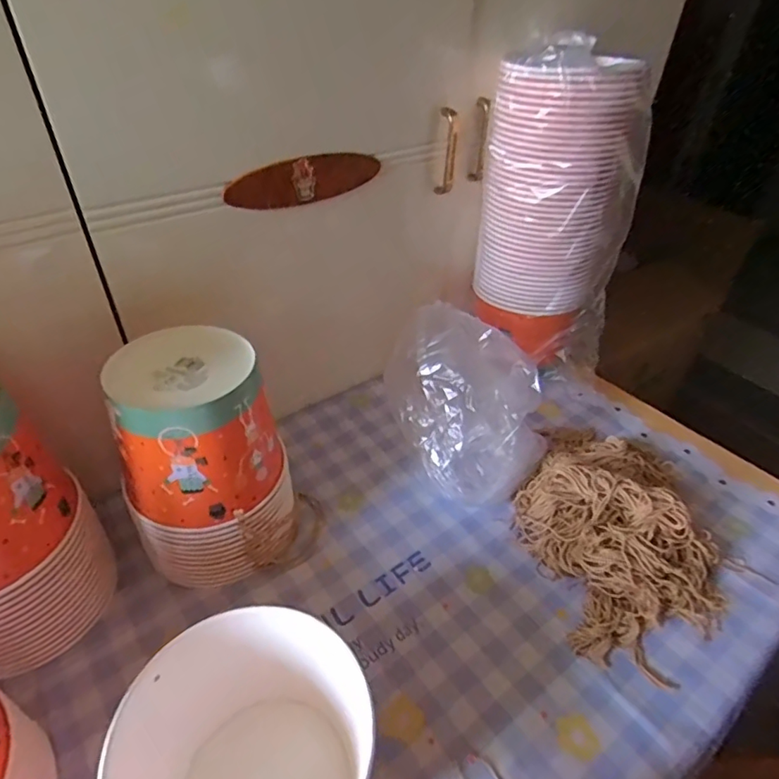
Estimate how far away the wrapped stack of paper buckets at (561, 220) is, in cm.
70.1
